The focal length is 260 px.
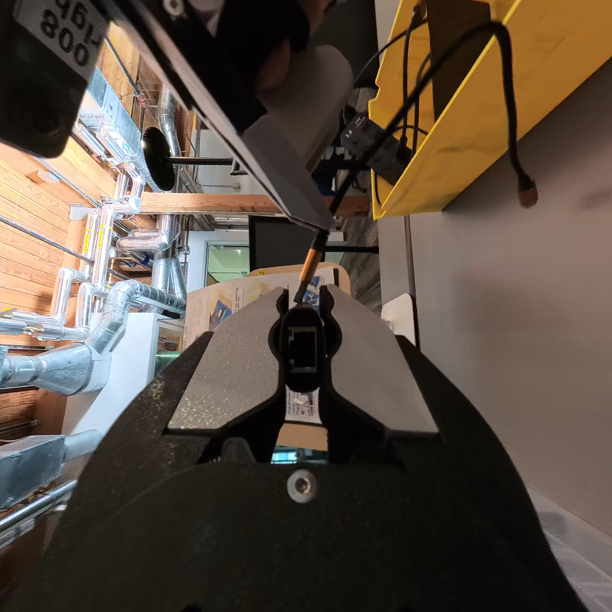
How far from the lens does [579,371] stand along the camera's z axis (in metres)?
0.205

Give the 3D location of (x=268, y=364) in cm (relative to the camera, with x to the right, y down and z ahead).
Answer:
(-1.2, 1.8, 8.1)

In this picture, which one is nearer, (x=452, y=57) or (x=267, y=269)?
(x=452, y=57)

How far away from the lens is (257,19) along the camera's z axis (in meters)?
0.092

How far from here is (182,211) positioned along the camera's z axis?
3.035m

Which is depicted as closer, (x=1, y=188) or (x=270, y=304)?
(x=270, y=304)

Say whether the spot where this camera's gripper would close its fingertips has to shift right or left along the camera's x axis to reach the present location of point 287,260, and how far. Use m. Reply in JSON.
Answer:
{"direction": "left", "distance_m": 0.078}

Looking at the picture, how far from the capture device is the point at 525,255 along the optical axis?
0.254m

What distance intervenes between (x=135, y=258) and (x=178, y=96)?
13.052 feet

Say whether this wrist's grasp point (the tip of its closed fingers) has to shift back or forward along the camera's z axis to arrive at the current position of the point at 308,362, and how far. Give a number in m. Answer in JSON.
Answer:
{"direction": "back", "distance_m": 0.062}

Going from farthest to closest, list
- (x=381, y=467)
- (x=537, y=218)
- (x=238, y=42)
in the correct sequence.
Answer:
(x=537, y=218), (x=238, y=42), (x=381, y=467)

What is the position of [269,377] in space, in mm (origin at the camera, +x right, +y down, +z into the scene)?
(-11, 21, 76)

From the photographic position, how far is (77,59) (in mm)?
128

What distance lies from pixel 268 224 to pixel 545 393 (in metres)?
0.952

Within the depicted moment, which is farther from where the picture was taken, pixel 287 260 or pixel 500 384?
pixel 287 260

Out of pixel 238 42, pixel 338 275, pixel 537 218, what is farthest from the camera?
pixel 338 275

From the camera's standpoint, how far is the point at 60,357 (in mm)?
2110

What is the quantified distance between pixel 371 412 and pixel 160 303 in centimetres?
347.7

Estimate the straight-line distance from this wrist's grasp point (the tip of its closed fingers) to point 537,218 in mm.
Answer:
251

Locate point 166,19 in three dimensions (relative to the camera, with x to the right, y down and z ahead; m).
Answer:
(-0.045, -0.092, 0.082)

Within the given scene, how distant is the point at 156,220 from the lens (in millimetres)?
3647

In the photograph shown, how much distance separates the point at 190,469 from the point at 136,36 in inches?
6.69

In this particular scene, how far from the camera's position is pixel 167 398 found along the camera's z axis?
7.0 cm

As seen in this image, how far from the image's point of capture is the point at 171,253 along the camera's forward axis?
3.652 metres

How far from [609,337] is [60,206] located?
4007 millimetres

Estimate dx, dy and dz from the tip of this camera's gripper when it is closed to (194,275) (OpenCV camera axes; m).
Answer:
(-1.807, -0.487, 4.035)

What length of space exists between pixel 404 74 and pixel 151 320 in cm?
303.7
